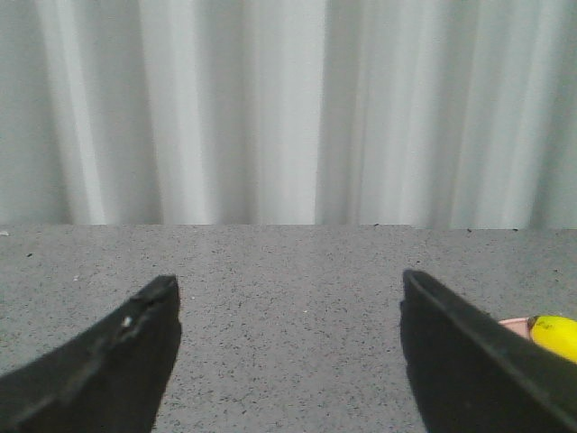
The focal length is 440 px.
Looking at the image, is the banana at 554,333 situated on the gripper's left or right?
right
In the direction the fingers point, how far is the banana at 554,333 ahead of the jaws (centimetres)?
19.9
